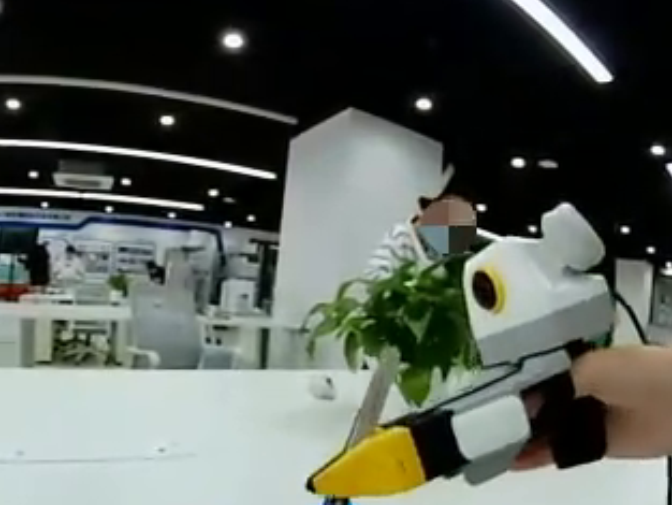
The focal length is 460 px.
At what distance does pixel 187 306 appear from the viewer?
243.9 cm

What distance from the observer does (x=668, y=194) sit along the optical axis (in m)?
3.81

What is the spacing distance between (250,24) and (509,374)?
119.85 inches

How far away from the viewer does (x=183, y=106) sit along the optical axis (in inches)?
156.46

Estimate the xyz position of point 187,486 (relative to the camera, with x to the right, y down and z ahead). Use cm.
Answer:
(-16.7, 26.0, 44.2)

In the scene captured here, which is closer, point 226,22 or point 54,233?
point 226,22

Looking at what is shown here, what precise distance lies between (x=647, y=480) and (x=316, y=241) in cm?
307.3

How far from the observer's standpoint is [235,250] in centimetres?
495.3

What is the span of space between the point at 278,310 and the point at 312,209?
0.90m

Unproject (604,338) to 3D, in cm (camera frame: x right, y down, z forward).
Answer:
(14.6, 3.8, 21.2)

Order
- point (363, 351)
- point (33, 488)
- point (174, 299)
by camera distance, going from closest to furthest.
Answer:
point (33, 488) → point (363, 351) → point (174, 299)

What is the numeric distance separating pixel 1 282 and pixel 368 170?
4202mm

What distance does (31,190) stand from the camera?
4640mm

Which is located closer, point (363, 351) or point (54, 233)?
point (363, 351)

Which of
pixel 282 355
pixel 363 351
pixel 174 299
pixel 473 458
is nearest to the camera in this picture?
pixel 473 458

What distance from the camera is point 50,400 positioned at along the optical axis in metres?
0.67

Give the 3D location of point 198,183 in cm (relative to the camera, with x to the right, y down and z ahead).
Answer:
(-154.4, -83.0, 502.1)

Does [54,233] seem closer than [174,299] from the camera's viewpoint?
No

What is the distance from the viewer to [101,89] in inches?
132.09

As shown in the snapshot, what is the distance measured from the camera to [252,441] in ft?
2.06

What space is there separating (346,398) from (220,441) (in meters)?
0.43

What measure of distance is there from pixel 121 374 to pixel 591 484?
3.301ft

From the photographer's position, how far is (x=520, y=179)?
4.46 metres
